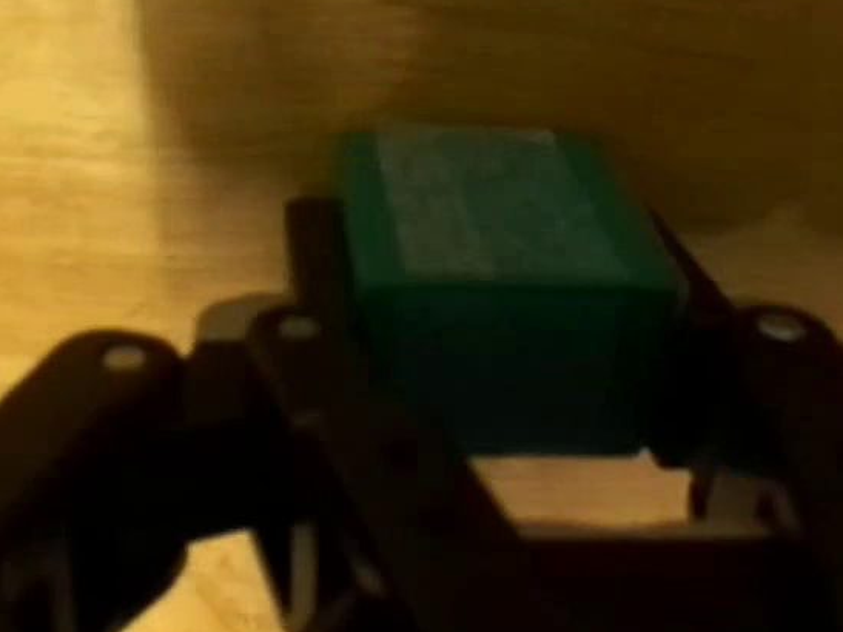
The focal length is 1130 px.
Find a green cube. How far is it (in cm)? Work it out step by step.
Position in the image: (520, 290)
Opposite edges: (353, 290), (683, 290)
Span in pixels = 683 − 353 = 330 px
Actual span ≈ 4.0 cm
Distance = focal length × actual span / span in pixels = 1130 × 4.0 / 330 = 13.7 cm
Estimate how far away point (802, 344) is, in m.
0.12
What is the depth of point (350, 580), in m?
0.09
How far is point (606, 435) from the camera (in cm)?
14.3
